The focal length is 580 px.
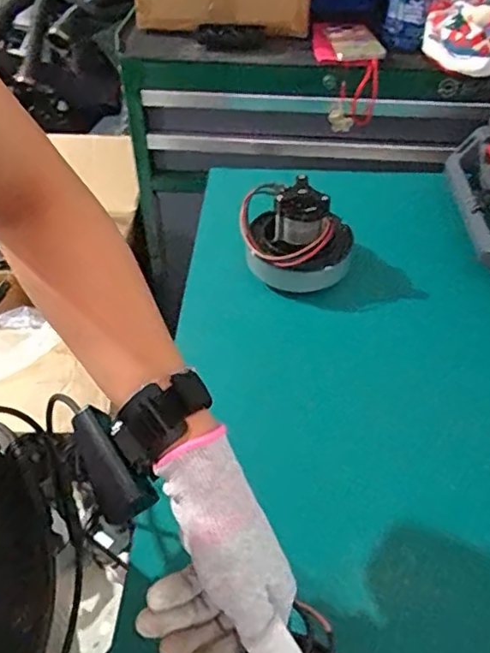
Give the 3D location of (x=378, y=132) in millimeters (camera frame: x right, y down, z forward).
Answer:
(213, -311, 906)

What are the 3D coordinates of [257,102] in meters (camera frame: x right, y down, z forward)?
(0.020, -0.362, 0.914)

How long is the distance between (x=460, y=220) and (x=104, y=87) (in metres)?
1.152

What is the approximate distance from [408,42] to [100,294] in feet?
2.457

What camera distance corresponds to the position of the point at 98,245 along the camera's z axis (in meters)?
0.348

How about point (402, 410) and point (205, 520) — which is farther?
point (402, 410)

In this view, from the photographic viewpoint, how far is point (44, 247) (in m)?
0.339

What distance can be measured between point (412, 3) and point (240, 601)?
32.74 inches

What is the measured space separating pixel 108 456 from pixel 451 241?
531 mm

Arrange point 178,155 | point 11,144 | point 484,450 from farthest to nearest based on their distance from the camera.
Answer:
1. point 178,155
2. point 484,450
3. point 11,144

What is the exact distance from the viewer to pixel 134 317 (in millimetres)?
349

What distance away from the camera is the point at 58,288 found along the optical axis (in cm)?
34.4

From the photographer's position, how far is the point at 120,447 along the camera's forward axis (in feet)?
1.197

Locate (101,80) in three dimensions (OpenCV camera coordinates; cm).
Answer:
(-38.4, -66.1, 152.7)

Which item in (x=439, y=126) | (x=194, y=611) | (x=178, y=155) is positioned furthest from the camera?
(x=178, y=155)

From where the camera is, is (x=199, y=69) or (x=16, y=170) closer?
(x=16, y=170)

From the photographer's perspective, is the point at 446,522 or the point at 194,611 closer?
the point at 194,611

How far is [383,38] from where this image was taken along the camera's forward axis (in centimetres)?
88.2

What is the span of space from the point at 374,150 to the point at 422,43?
174 mm

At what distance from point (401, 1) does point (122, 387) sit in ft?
2.503

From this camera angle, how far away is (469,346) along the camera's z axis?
2.316ft

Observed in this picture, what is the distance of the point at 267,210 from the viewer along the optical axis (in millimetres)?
671

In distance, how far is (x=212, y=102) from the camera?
0.929 meters
